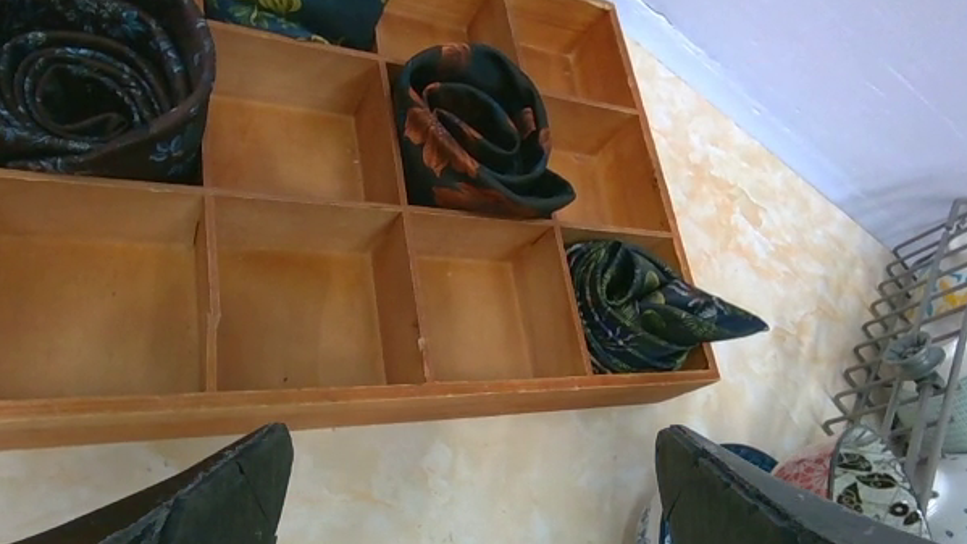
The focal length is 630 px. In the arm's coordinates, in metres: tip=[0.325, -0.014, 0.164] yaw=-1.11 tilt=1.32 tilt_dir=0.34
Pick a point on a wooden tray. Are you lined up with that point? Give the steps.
Wooden tray: at (118, 310)
Where the gripper would land if lowered vertically: (323, 531)
Error right in the picture ≈ -0.096 m
Error up in the picture ≈ 0.080 m
Picture right, in the arm's axes = (cos(yaw), sin(yaw)) = (cos(-1.11), sin(-1.11)) = (0.445, -0.896)
Picture up, in the arm's axes = (-sin(yaw), cos(yaw)) = (0.896, 0.445)
Move = error right × picture right + error up × picture up = -0.096 × (0.445, -0.896) + 0.080 × (0.896, 0.445) = (0.029, 0.122) m
Target = tip + move = (0.325, -0.014) + (0.029, 0.122) = (0.354, 0.108) m
Distance to move = √(0.029² + 0.122²) = 0.125 m
Lined up (within 0.02 m)? 0.125 ≥ 0.02, so no
